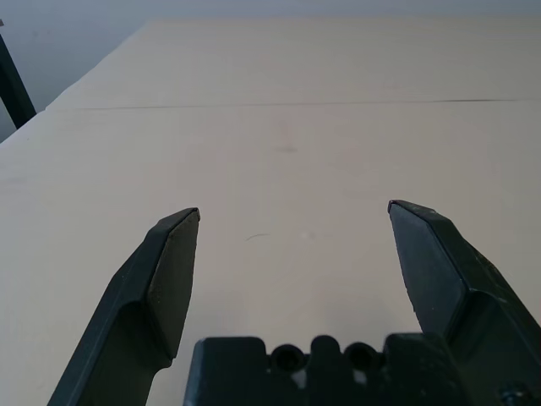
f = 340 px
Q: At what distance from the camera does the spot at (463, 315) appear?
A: 7.4 cm
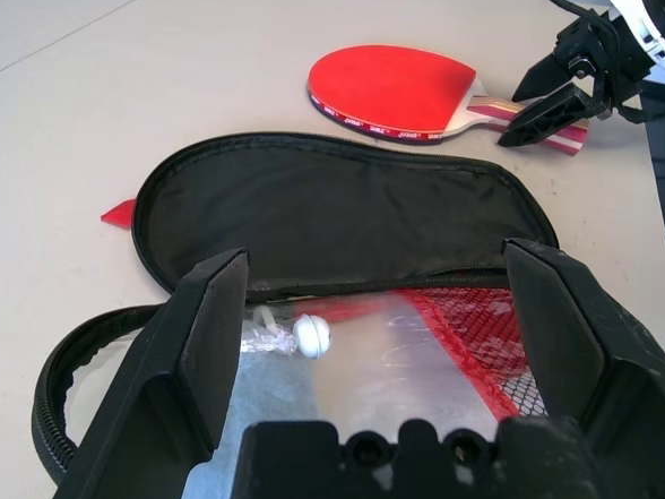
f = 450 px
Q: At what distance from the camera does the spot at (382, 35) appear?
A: 51.9 cm
